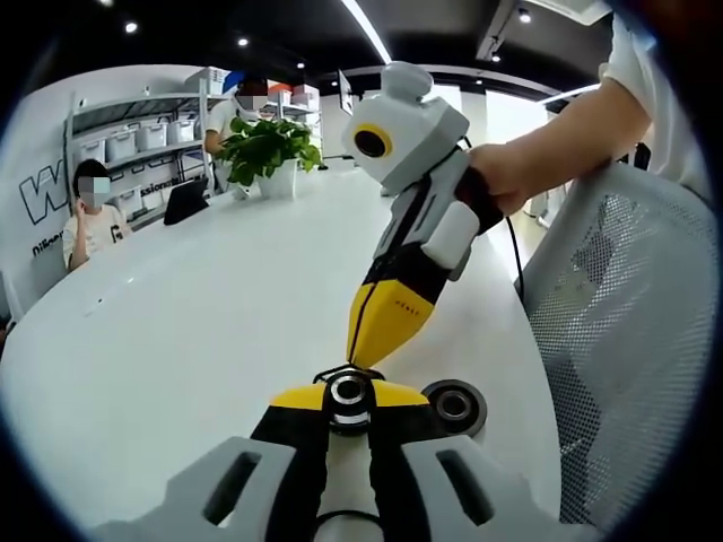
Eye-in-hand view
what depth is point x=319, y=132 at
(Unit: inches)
166.3 inches.
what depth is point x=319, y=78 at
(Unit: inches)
153.4 inches.
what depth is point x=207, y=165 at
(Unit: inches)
75.9 inches.
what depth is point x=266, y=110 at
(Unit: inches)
115.1 inches.
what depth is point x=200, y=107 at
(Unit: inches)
62.6 inches.
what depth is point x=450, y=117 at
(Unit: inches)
4.8 inches.
